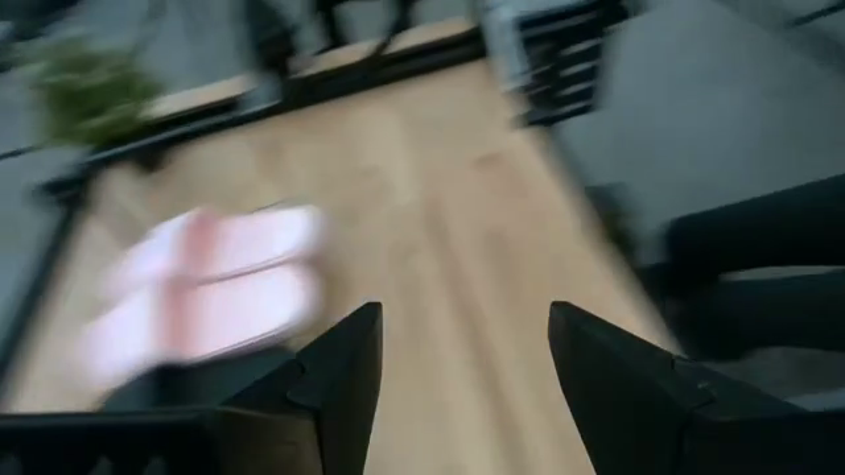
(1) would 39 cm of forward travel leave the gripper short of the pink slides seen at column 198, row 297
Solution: nope
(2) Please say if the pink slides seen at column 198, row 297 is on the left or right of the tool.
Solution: left
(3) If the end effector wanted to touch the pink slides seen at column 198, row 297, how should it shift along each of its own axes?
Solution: left: 24.9 cm / down: 15.1 cm / forward: 30.0 cm
